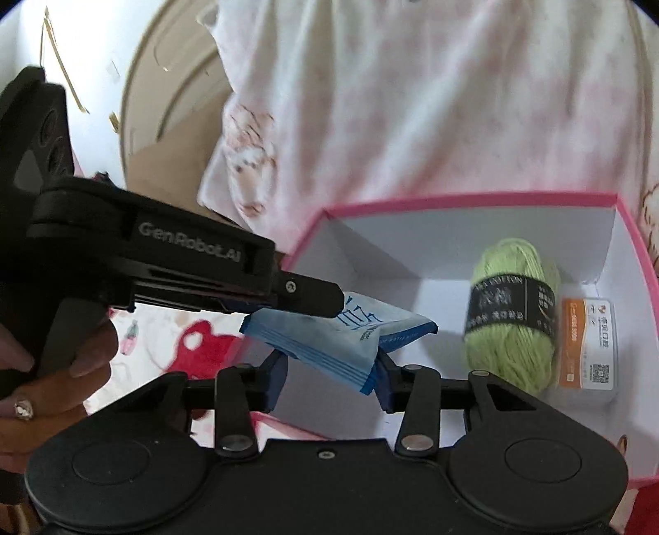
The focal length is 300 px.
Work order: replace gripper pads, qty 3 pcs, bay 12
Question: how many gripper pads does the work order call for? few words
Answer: 3 pcs

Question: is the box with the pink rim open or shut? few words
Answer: Open at the top

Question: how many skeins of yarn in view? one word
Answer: One

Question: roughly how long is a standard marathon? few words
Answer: About 42.2 km

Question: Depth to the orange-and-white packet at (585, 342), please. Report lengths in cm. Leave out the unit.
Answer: 17.1

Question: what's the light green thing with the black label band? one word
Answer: Yarn

